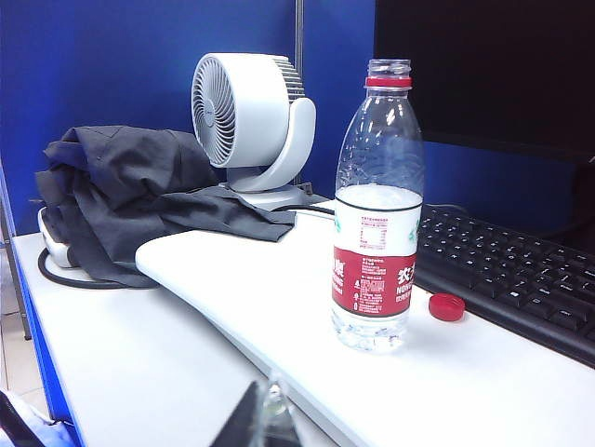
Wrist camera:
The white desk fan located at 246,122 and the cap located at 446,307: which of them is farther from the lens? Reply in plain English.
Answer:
Of the two, the white desk fan located at 246,122 and the cap located at 446,307, the farther is the white desk fan.
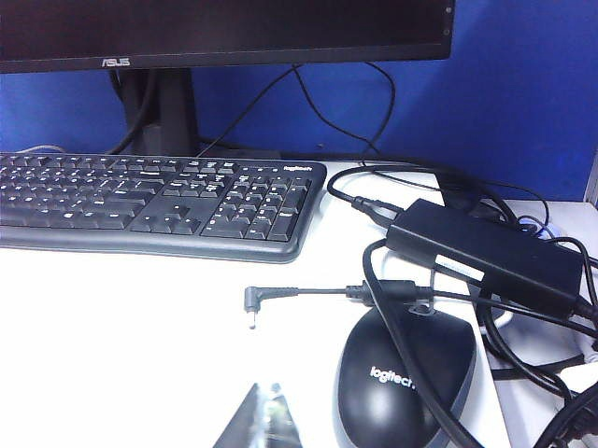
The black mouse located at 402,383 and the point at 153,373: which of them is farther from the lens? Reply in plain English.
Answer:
Of the two, the black mouse located at 402,383 and the point at 153,373, the farther is the point at 153,373.
